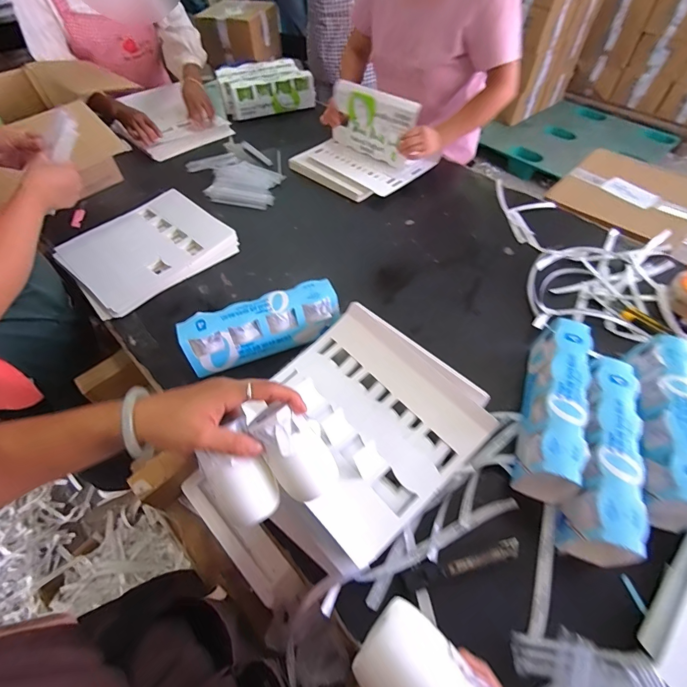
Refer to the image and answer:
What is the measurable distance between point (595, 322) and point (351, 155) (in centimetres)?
75.5

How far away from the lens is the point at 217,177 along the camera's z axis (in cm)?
100.4

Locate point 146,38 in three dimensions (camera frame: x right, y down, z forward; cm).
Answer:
(-61.1, -94.9, 115.5)

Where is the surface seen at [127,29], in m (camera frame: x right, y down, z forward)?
(-0.654, -0.949, 1.125)

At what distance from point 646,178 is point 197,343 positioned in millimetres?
1247

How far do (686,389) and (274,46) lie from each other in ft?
7.73

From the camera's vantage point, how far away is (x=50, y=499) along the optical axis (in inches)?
50.87

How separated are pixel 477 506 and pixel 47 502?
1.46m

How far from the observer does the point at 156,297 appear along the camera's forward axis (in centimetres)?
77.6

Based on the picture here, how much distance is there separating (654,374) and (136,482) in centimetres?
82.9

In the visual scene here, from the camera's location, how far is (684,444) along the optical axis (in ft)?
1.57

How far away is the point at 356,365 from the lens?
60.6cm

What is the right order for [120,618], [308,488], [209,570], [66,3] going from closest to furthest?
1. [308,488]
2. [120,618]
3. [209,570]
4. [66,3]

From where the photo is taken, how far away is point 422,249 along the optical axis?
860mm

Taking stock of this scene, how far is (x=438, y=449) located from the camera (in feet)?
1.72

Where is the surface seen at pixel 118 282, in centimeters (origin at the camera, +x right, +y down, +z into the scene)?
(-47.3, -12.9, 78.1)

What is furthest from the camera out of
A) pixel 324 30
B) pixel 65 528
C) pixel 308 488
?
pixel 324 30

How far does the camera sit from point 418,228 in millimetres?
900

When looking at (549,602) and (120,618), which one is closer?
(120,618)

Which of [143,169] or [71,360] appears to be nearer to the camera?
[71,360]

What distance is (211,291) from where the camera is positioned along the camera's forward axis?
0.79 m

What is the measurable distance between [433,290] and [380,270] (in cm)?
12.0

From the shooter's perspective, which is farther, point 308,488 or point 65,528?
point 65,528
